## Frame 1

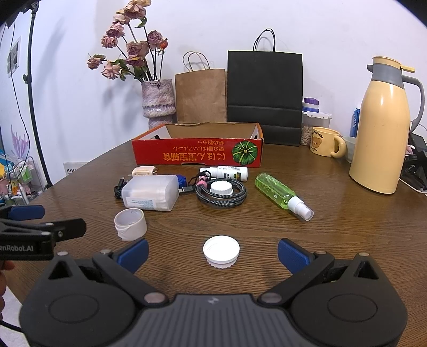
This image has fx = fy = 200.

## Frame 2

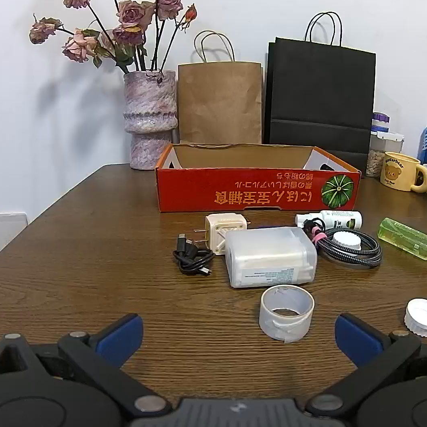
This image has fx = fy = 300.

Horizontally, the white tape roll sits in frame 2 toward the right.
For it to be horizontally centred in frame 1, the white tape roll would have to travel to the right.
